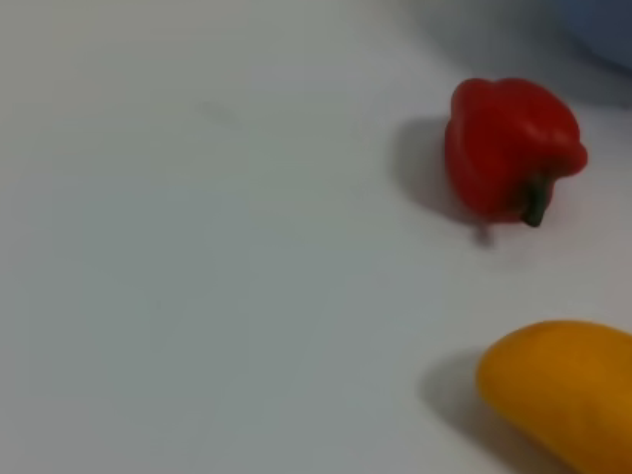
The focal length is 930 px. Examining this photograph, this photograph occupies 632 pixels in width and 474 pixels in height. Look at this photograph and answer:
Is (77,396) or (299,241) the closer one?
(77,396)

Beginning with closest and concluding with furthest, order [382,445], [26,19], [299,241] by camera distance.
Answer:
[382,445] → [299,241] → [26,19]

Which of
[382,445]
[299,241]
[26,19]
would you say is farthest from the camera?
[26,19]

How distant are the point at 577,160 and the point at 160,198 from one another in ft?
0.709

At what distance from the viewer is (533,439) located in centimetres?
41.7

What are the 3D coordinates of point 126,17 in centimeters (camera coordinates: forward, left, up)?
(62.0, 12.6, 14.6)

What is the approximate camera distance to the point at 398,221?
0.504 m

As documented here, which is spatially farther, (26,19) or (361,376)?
(26,19)

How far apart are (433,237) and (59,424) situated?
215 mm

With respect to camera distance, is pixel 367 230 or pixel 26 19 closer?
pixel 367 230

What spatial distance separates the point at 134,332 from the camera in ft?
1.450

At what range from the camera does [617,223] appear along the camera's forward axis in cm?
51.4

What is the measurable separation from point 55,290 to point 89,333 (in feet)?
0.108

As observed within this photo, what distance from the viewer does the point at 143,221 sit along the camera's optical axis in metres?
0.493

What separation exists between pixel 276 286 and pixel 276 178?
0.079 meters

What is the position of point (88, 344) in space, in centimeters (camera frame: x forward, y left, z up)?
(43.5, 10.8, -5.1)

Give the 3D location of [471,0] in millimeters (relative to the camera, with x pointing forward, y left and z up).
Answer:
(652, -105, 160)

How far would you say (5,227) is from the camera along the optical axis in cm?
48.3

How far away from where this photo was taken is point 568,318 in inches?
18.37

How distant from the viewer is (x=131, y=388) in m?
0.420

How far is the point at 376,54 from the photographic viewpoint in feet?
1.986

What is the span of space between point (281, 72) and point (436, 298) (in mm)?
196

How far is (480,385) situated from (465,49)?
280 millimetres
